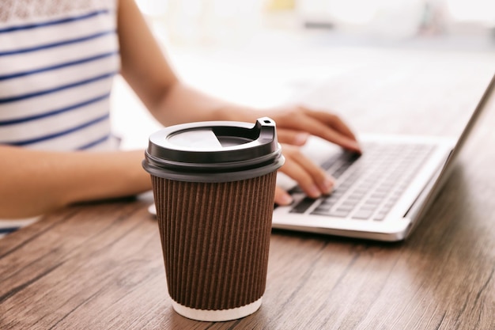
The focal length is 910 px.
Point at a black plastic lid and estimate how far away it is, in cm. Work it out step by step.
Location: (213, 150)
Edge pixels: (145, 155), (280, 147)
Size in pixels = √((280 − 145)² + (155 − 147)²) = 135 px
True size ≈ 9.6 cm
Depth = focal length × true size ÷ size in pixels = 910 × 9.6 ÷ 135 = 64.7 cm
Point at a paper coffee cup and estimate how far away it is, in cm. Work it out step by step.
Location: (214, 213)
Edge pixels: (214, 123), (216, 320)
Size in pixels = √((216 − 214)² + (320 − 123)²) = 197 px
True size ≈ 14.4 cm
Depth = focal length × true size ÷ size in pixels = 910 × 14.4 ÷ 197 = 66.5 cm
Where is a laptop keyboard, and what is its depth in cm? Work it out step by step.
Location: (367, 180)
Edge pixels: (291, 212), (432, 149)
Size in pixels = √((432 − 291)² + (212 − 149)²) = 154 px
True size ≈ 15.5 cm
Depth = focal length × true size ÷ size in pixels = 910 × 15.5 ÷ 154 = 91.6 cm
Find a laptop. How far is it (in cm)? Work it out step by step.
Location: (375, 183)
Edge pixels: (273, 226), (494, 100)
Size in pixels = √((494 − 273)² + (226 − 100)²) = 254 px
True size ≈ 24.5 cm
Depth = focal length × true size ÷ size in pixels = 910 × 24.5 ÷ 254 = 87.8 cm
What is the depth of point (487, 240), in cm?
81.5
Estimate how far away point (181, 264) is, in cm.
67.8
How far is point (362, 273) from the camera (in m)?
0.755
